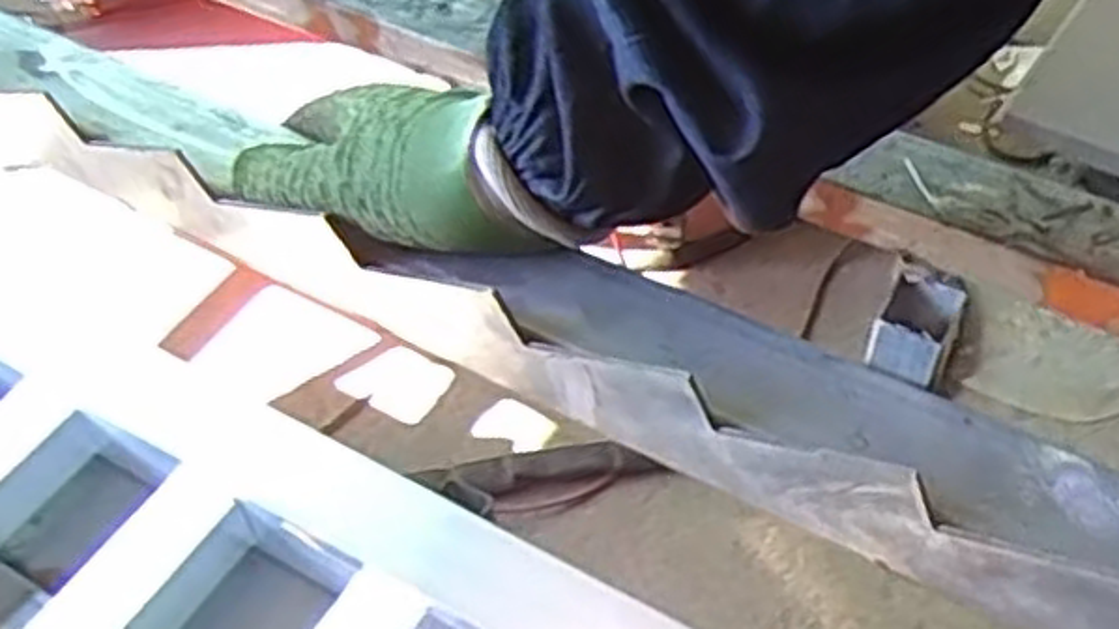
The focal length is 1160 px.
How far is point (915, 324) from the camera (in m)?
0.407
